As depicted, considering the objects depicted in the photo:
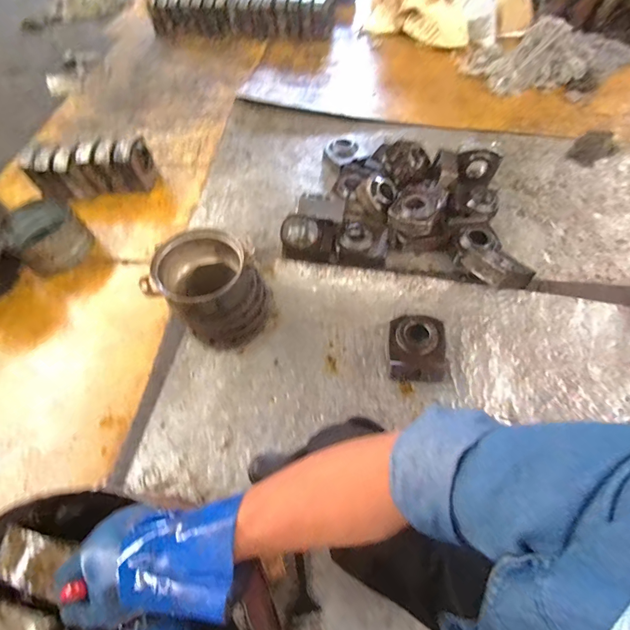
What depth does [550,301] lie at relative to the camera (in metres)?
1.173

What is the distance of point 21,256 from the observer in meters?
1.316

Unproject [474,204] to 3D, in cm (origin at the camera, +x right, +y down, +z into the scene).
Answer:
(64.2, -44.5, 143.2)

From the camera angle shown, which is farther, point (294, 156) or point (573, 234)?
point (294, 156)

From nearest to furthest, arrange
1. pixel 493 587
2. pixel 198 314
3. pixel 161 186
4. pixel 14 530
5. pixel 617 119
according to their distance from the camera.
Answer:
1. pixel 493 587
2. pixel 14 530
3. pixel 198 314
4. pixel 161 186
5. pixel 617 119

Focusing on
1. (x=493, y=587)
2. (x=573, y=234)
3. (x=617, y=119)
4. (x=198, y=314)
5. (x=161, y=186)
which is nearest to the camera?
(x=493, y=587)

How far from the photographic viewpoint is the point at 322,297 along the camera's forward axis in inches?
47.31

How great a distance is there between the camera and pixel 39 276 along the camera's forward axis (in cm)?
134.4

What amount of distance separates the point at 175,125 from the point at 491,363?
6.257 feet

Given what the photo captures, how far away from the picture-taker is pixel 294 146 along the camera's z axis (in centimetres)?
178.2

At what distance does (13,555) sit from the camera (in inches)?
20.43

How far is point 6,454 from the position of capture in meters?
1.042

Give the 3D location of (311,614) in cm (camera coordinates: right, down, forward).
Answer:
(-0.8, 64.4, 76.3)

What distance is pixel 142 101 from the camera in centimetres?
208.7

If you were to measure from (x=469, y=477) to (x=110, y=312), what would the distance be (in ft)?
4.457

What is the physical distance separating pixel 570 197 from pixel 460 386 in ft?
3.819

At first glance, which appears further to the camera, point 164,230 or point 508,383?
point 164,230

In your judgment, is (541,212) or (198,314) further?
(541,212)

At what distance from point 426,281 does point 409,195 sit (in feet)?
1.144

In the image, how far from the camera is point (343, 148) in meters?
1.636

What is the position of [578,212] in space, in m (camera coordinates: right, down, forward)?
(1.139, -0.442, 1.533)

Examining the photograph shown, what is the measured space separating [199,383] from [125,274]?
2.000ft

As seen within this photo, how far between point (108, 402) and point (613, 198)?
2.141 metres
